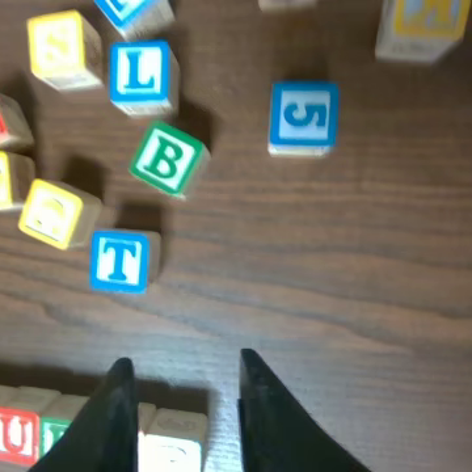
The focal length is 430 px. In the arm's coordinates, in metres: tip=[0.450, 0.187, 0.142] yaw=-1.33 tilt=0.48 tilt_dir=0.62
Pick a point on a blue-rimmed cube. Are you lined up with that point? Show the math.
Blue-rimmed cube: pixel (144, 79)
Spot straight below the gripper: (225, 299)
Error right in the picture ≈ -0.039 m
Error up in the picture ≈ 0.115 m
Picture right, in the arm's axes = (cos(yaw), sin(yaw)) = (cos(-1.33), sin(-1.33)) = (0.238, -0.971)
Picture up, in the arm's axes = (-sin(yaw), cos(yaw)) = (0.971, 0.238)
Move = error right * picture right + error up * picture up = -0.039 * (0.238, -0.971) + 0.115 * (0.971, 0.238) = (0.102, 0.065) m
Goal = tip + move = (0.450, 0.187) + (0.102, 0.065) = (0.552, 0.252) m
Length of the move = sqrt(0.102^2 + 0.065^2) = 0.121 m
Lined up (within 0.02 m)? 0.121 >= 0.02, so no
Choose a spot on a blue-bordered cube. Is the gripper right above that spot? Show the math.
Blue-bordered cube: pixel (304, 100)
Spot straight below the gripper: (225, 299)
Error right in the picture ≈ 0.039 m
Error up in the picture ≈ 0.100 m
Picture right, in the arm's axes = (cos(yaw), sin(yaw)) = (cos(-1.33), sin(-1.33)) = (0.238, -0.971)
Picture up, in the arm's axes = (-sin(yaw), cos(yaw)) = (0.971, 0.238)
Move = error right * picture right + error up * picture up = 0.039 * (0.238, -0.971) + 0.100 * (0.971, 0.238) = (0.106, -0.014) m
Goal = tip + move = (0.450, 0.187) + (0.106, -0.014) = (0.556, 0.173) m
Length of the move = sqrt(0.106^2 + (-0.014)^2) = 0.107 m
Lined up (within 0.02 m)? 0.107 >= 0.02, so no
